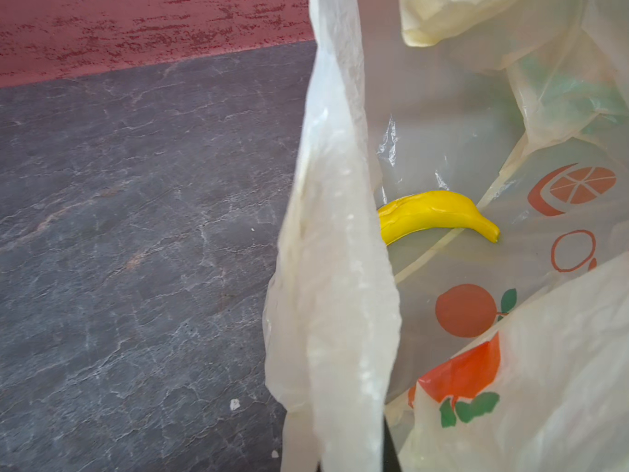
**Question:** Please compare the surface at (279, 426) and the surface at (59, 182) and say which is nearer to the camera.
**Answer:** The surface at (279, 426) is nearer the lens.

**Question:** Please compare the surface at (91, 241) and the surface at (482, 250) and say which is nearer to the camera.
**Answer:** The surface at (482, 250) is nearer the lens.

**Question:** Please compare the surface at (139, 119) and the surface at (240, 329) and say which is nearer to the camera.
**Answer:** The surface at (240, 329) is nearer the lens.

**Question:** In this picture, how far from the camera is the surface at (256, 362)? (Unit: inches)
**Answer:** 10.0 inches or so.

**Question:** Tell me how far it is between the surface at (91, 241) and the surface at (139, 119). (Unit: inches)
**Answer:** Estimated: 7.2 inches.

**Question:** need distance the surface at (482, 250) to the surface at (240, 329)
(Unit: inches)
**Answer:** About 8.7 inches.

